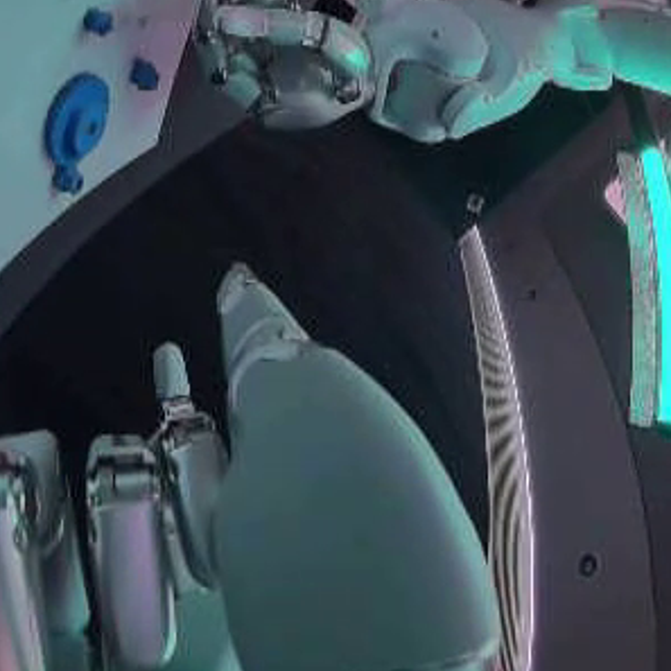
Is point (346, 328) further back in the scene than point (502, 263)? -> No
Is it the case that point (285, 168) lies farther from the camera than point (260, 242)? -> Yes
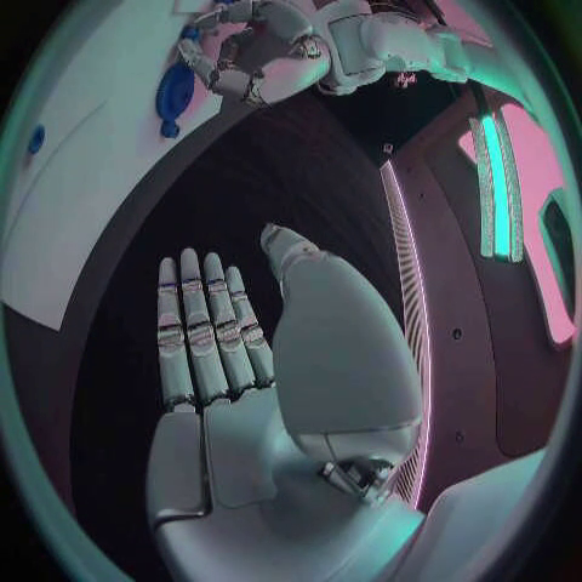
Is point (355, 201) further back in the scene than point (409, 224)? -> No
Is it the case that point (424, 292) lies farther from the camera than point (397, 155)? -> No
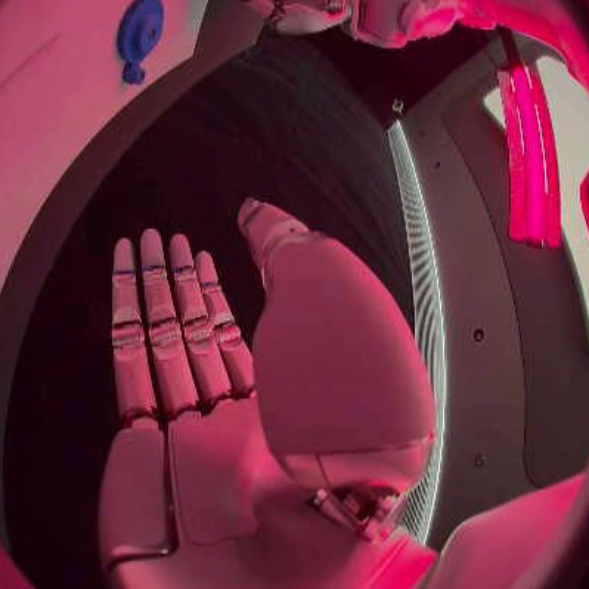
Is point (337, 229) further back in the scene than point (176, 68)? -> Yes
Is it the case that point (406, 115) lies farther from the camera than point (422, 298)? -> Yes
